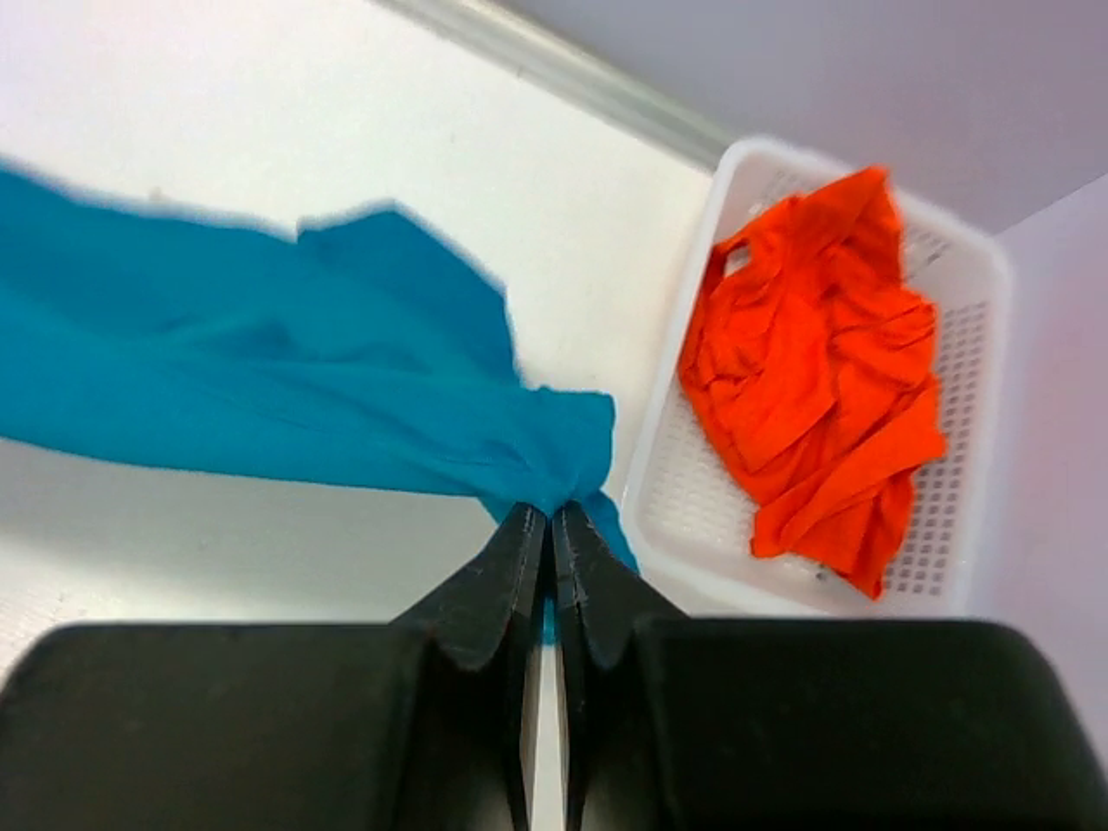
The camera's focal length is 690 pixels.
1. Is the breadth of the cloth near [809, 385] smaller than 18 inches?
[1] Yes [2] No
[1]
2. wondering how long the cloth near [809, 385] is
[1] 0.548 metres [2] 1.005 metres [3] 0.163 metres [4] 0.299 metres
[4]
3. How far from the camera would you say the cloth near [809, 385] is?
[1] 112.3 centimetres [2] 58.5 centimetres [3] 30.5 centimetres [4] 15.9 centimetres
[2]
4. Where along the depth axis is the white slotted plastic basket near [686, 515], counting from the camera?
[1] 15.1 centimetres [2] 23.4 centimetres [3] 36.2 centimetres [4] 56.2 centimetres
[4]
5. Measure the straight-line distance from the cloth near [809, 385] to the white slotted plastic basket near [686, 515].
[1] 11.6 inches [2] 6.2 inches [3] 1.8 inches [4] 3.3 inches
[2]
